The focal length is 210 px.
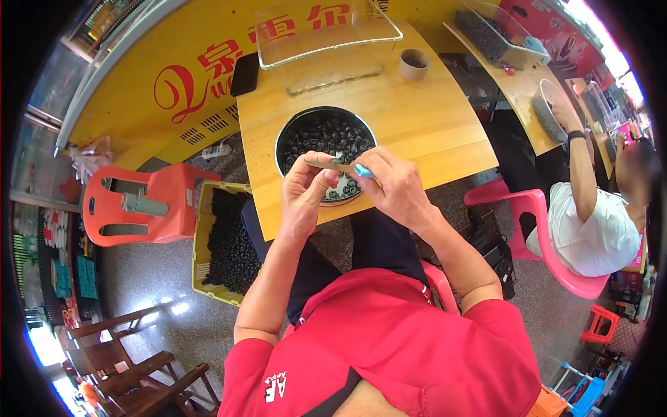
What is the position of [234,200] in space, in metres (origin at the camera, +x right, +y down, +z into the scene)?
(-0.448, -0.070, 0.861)

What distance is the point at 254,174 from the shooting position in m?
0.455

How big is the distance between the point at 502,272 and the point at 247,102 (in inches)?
36.55

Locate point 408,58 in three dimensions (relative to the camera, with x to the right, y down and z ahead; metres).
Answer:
(0.194, -0.426, 0.435)

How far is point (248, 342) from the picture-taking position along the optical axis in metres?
0.278

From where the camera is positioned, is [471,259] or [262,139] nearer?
[471,259]

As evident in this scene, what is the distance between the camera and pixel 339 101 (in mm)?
455

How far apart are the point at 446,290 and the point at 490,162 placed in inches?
13.23

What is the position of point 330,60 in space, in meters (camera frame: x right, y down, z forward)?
(-0.017, -0.421, 0.464)

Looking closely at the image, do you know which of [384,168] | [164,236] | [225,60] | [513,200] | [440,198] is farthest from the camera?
[440,198]

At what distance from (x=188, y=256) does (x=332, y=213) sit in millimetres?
1005

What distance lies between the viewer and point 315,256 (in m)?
0.547

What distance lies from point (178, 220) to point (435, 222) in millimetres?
894

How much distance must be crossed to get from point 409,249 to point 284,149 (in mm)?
401

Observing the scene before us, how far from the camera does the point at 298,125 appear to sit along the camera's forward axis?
0.439 m

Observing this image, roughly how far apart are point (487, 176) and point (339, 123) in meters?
0.944

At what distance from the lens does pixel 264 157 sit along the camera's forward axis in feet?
1.491

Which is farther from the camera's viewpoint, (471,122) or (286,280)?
(471,122)

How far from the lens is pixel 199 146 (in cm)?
96.0

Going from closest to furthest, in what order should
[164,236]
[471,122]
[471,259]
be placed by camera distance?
1. [471,259]
2. [471,122]
3. [164,236]

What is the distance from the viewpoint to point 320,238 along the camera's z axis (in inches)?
38.04

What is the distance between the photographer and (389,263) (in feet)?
1.723

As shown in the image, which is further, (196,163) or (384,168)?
(196,163)
